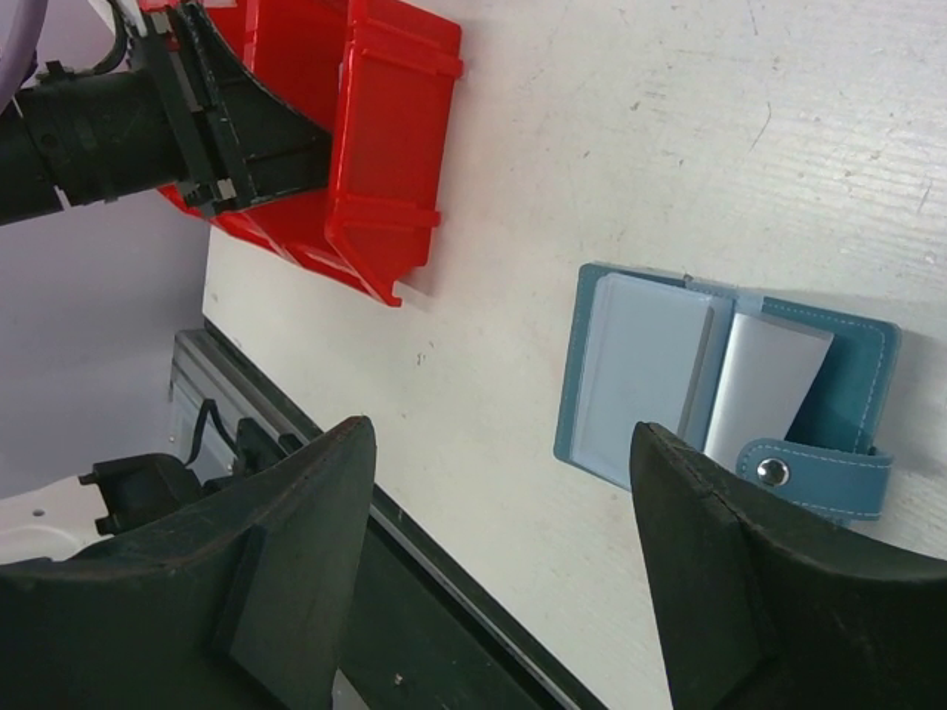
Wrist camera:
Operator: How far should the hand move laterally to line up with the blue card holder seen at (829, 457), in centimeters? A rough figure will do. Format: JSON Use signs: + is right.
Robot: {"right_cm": 10}
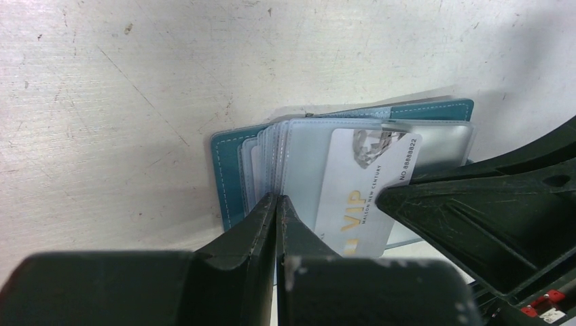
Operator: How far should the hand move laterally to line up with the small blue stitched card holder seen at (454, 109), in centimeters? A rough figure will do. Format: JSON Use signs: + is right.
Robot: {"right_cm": 11}
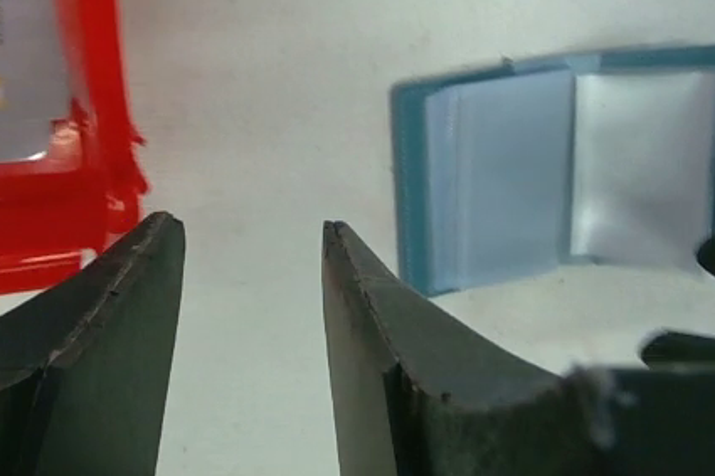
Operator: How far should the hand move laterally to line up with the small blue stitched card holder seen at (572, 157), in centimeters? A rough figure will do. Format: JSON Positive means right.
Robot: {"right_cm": 14}
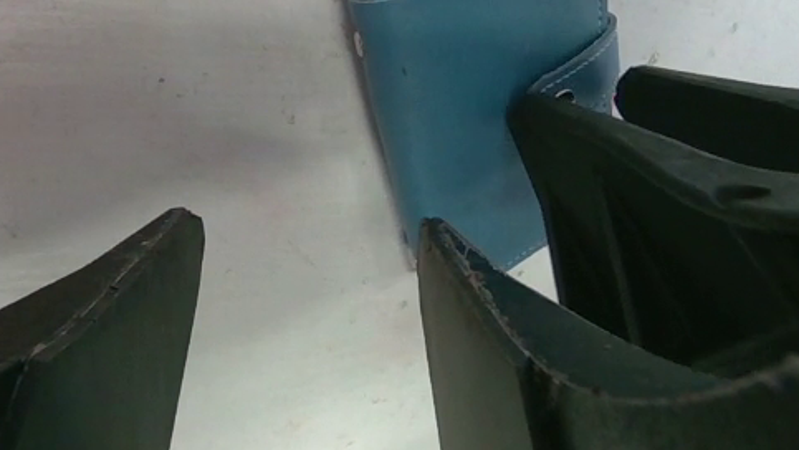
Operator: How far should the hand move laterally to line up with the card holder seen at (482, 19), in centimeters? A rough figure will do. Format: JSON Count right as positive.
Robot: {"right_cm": 4}
